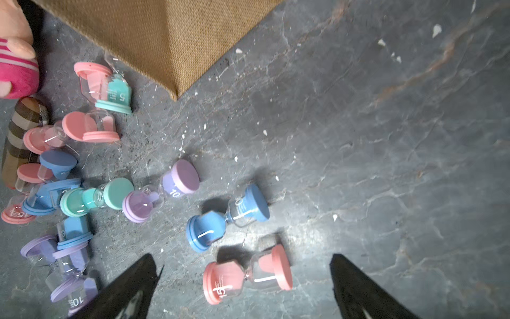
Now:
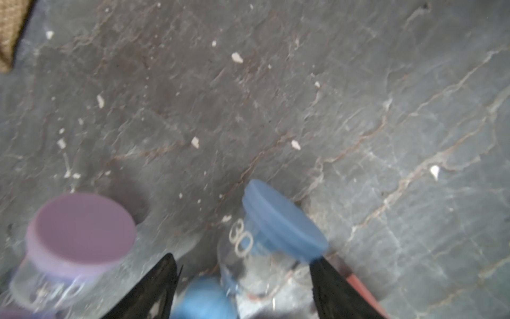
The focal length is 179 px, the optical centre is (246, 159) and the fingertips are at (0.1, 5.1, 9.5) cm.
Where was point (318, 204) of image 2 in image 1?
[278, 208]
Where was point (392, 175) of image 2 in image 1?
[315, 210]
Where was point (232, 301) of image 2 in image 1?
[226, 224]
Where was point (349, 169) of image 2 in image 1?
[296, 199]
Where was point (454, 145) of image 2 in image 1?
[347, 209]
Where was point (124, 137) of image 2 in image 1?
[208, 144]
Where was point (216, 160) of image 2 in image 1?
[241, 170]
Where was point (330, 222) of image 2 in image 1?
[280, 218]
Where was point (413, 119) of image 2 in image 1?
[331, 189]
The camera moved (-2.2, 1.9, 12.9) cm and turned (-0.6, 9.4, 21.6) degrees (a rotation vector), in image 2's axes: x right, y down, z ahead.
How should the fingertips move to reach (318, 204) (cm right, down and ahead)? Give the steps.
Match in image 1: (278, 208)
Lens distortion: small
With the camera's turn undone = (278, 208) rotated by (0.6, -9.4, -21.6) degrees = (264, 195)
Parallax in x = 264 − 318 = -54 px
Pixels from centre = 264 − 246 = 18 px
Depth = (focal length × move right − pixels from centre × move ahead) ÷ parallax = (179 × (-2.2) − 18 × 12.9) ÷ (-54) = (-393.8 − 232.2) ÷ (-54) = -626 ÷ (-54) = 11.6 cm
Right of the camera ≈ 4.7 cm
Down from the camera ≈ 2.7 cm
From the fingertips = (right, down, depth) − fingertips = (4.7, 2.7, 11.6) − (0.1, 5.1, 9.5) = (4.6, -2.4, 2.1) cm
Between the fingers? no
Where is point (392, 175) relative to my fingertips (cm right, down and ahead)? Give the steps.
Match in image 1: (315, 210)
Lens distortion: small
With the camera's turn undone = (315, 210) rotated by (0.6, -9.4, -21.6) degrees = (296, 183)
Parallax in x = 296 − 392 = -96 px
Pixels from centre = 296 − 246 = 50 px
Depth = (focal length × move right − pixels from centre × move ahead) ÷ parallax = (179 × (-2.2) − 50 × 12.9) ÷ (-96) = (-393.8 − 645) ÷ (-96) = -1038.8 ÷ (-96) = 10.8 cm
Right of the camera = (x − centre x) × depth ÷ focal length = (392 − 246) × 10.8 ÷ 179 = 8.8 cm
Down from the camera = (y − centre y) × depth ÷ focal length = (175 − 159) × 10.8 ÷ 179 = 1.0 cm
From the fingertips = (right, down, depth) − fingertips = (8.8, 1.0, 10.8) − (0.1, 5.1, 9.5) = (8.7, -4.1, 1.3) cm
Between the fingers? no
